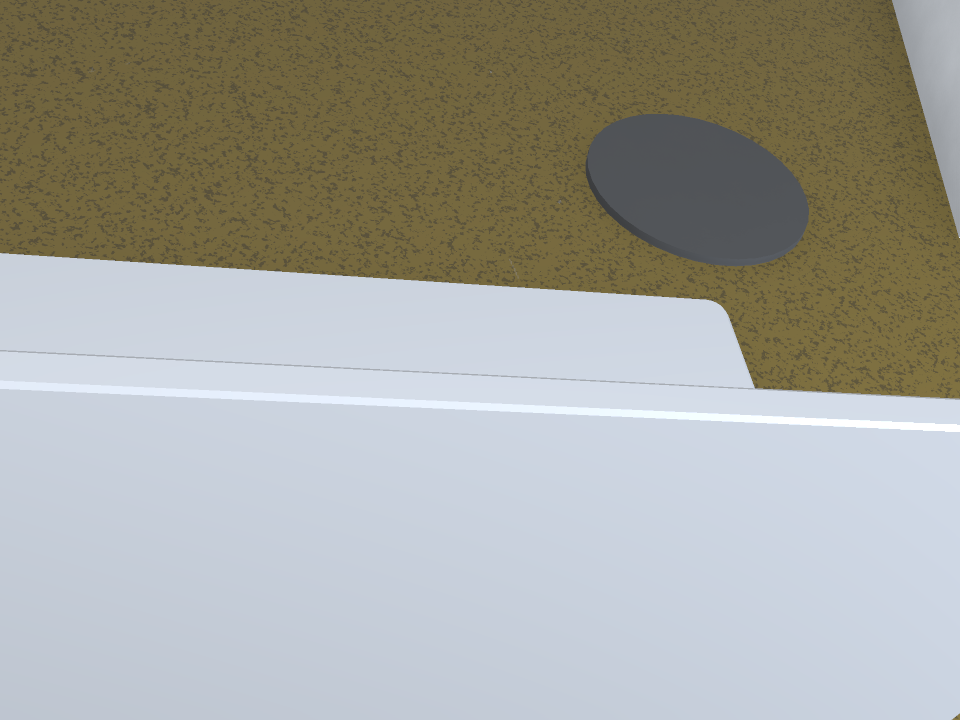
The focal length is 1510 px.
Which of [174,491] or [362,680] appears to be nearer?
[174,491]

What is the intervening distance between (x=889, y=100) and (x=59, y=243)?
0.431 metres

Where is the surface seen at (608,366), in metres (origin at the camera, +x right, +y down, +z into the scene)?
(0.048, 0.002, 0.565)

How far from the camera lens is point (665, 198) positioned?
0.664m

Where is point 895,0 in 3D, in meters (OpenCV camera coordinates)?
(0.233, -0.202, 0.848)

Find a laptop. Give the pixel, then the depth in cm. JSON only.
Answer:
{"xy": [450, 509], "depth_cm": 30.4}

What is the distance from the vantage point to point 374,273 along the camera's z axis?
593 millimetres

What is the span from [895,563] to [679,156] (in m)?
0.371

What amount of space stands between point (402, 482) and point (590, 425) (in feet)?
0.128

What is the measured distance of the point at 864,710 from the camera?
42.2cm

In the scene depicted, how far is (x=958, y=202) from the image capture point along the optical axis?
0.706 meters

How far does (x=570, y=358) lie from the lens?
564 millimetres

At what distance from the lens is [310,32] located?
70.5 cm

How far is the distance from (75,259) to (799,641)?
0.301 m

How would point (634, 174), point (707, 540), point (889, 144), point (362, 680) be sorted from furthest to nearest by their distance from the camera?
point (889, 144)
point (634, 174)
point (362, 680)
point (707, 540)

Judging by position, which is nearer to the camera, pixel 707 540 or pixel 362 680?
pixel 707 540

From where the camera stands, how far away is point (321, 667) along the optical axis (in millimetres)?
361

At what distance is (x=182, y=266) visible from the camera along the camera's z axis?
55.5 cm
